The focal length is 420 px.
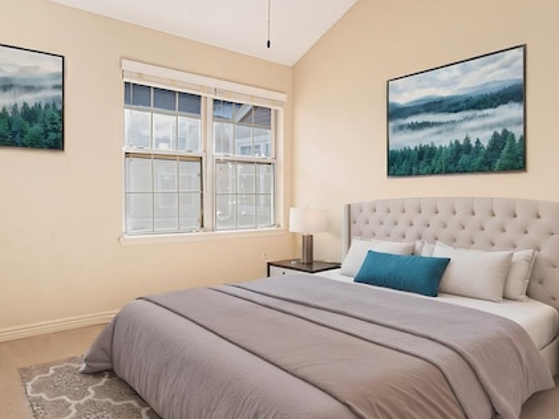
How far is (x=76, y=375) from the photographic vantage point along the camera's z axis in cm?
271

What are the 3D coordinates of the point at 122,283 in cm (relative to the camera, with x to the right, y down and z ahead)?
(-148, 69, 390)

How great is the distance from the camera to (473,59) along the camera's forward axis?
347 centimetres

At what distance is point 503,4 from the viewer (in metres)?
3.29

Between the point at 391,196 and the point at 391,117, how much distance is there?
29.8 inches

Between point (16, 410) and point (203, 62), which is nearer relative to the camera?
point (16, 410)

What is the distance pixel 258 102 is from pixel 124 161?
1.70m

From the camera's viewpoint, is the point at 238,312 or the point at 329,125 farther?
the point at 329,125

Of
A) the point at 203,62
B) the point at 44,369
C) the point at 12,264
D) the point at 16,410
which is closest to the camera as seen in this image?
the point at 16,410

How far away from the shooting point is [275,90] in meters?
4.94

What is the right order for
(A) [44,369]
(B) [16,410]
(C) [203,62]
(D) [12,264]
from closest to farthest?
(B) [16,410] < (A) [44,369] < (D) [12,264] < (C) [203,62]

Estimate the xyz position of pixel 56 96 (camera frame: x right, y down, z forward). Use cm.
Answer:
(-190, -97, 346)

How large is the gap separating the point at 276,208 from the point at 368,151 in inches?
54.5

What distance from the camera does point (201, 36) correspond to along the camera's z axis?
4207mm

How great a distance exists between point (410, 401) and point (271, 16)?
3.72 m

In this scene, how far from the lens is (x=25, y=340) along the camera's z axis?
3.32 m

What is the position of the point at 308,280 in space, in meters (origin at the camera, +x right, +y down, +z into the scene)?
(0.22, 0.55, 3.34)

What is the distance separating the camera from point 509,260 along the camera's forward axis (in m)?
3.00

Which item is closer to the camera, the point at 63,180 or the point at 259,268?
the point at 63,180

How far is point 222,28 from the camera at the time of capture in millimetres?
4157

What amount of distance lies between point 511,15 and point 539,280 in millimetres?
1969

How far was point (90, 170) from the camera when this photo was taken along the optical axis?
369 centimetres

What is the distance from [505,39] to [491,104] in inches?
19.2
